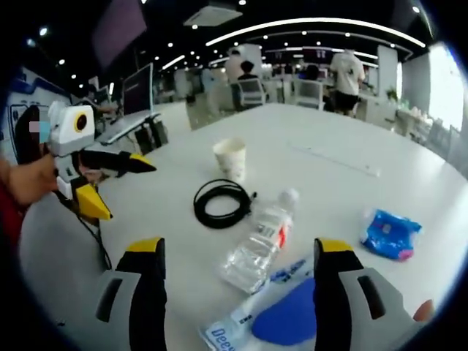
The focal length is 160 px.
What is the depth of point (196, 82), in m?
4.294
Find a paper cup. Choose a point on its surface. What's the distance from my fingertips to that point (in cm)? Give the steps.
Where the fingertips would meet: pixel (250, 235), depth ≈ 12.8 cm
Paper cup: pixel (231, 146), depth ≈ 35.3 cm
Ahead = object depth - fingertip depth = 35.3 - 12.8 = 22.5 cm
Right of the fingertips ≈ -2.5 cm
Down from the fingertips ≈ -11.5 cm
Straight-line distance = √(ahead² + right² + down²) = √(22.5² + (-2.5)² + (-11.5)²) = 25.4 cm
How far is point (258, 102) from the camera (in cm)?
263.0
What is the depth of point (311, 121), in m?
0.659
